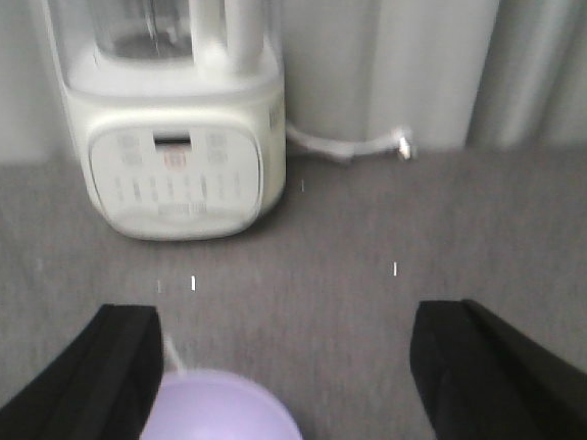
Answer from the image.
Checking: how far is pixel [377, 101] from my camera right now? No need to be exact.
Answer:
Pixel [377, 101] sits about 64 centimeters away.
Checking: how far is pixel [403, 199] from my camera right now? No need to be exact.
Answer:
Pixel [403, 199] sits about 59 centimeters away.
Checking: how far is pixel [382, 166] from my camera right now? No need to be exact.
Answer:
Pixel [382, 166] sits about 64 centimeters away.
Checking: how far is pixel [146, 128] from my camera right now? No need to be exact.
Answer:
Pixel [146, 128] sits about 41 centimeters away.
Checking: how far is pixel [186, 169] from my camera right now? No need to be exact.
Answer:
Pixel [186, 169] sits about 44 centimeters away.
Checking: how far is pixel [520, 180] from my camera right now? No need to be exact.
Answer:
Pixel [520, 180] sits about 62 centimeters away.
